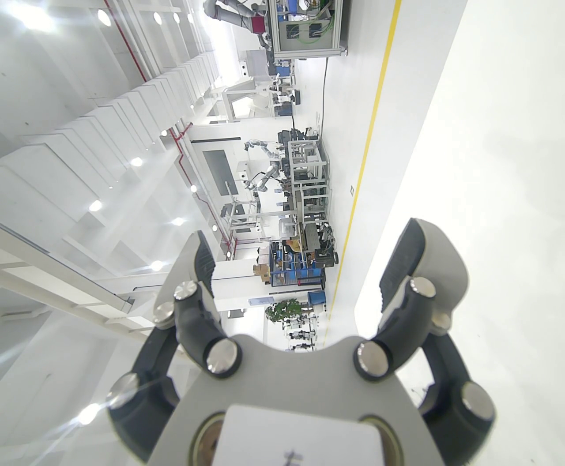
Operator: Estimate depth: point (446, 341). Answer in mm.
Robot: Maybe 72 millimeters.
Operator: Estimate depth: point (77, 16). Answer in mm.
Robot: Maybe 3656 millimeters.
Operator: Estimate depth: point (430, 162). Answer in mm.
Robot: Maybe 304 millimeters.
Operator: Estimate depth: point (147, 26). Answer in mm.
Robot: Maybe 4690 millimeters.
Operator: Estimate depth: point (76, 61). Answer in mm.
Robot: Maybe 3717 millimeters.
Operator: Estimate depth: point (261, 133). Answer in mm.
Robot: Maybe 6659 millimeters.
